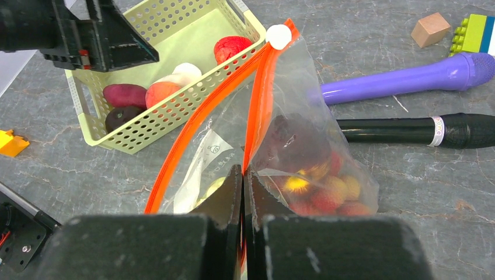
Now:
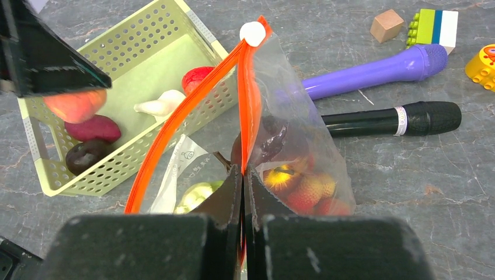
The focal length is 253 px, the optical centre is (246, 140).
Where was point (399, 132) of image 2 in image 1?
[434, 143]
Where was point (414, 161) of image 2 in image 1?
[446, 174]
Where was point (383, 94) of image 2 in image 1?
[419, 101]
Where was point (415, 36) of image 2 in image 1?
[462, 43]
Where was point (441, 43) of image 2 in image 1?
[489, 52]
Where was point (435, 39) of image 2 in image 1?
[483, 48]
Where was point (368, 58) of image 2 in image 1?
[406, 62]
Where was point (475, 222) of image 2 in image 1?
out of view
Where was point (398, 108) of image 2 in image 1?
[436, 118]
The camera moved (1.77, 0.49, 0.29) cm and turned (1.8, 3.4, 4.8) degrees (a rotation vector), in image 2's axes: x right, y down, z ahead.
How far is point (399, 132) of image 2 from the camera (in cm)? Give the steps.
Match in image 1: (434, 143)
Lens distortion: small
With the camera's turn undone = (434, 143) rotated by (-1.8, -3.4, -4.8) degrees = (412, 136)
Parallax in x = 412 - 399 = 13 px
Pixels from centre = 412 - 246 = 166 px
Depth = (focal length * move right - pixels from centre * move ahead) / parallax = (253 * 1.77 - 166 * 0.29) / 13 = (447.81 - 48.14) / 13 = 399.67 / 13 = 30.7 cm
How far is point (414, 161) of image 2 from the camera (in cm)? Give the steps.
Match in image 1: (446, 174)
Lens distortion: small
With the camera's turn undone = (446, 174) rotated by (-1.8, -3.4, -4.8) degrees = (426, 165)
Parallax in x = 426 - 414 = 12 px
Pixels from centre = 426 - 246 = 180 px
Depth = (focal length * move right - pixels from centre * move ahead) / parallax = (253 * 1.77 - 180 * 0.29) / 12 = (447.81 - 52.2) / 12 = 395.61 / 12 = 33.0 cm
